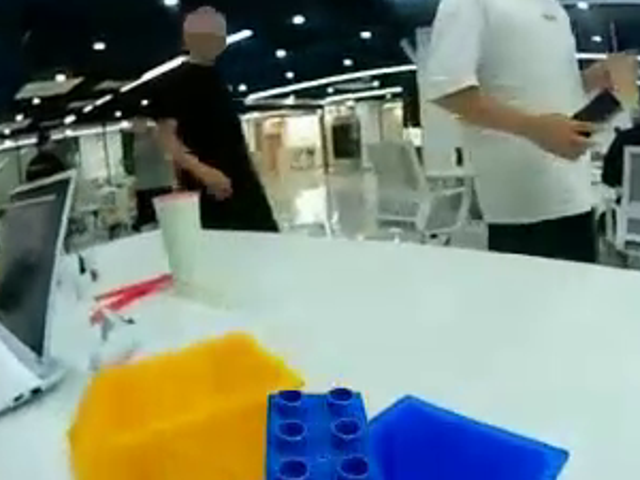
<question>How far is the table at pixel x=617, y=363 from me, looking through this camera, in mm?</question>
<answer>The z-distance from the camera to the table at pixel x=617, y=363 is 392 millimetres.</answer>
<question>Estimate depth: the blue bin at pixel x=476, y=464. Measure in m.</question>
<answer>The z-distance from the camera to the blue bin at pixel x=476, y=464 is 0.213 metres.</answer>
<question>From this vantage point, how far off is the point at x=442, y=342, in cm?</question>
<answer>In this image, the depth of the point at x=442, y=342 is roughly 50.0 centimetres.</answer>
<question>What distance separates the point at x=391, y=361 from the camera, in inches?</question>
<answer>The point at x=391, y=361 has a depth from the camera of 18.4 inches.</answer>
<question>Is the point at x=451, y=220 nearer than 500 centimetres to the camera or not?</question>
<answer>yes</answer>
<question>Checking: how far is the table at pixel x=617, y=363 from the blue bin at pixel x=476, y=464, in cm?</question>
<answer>Straight-line distance, the table at pixel x=617, y=363 to the blue bin at pixel x=476, y=464: 29.5 centimetres.</answer>
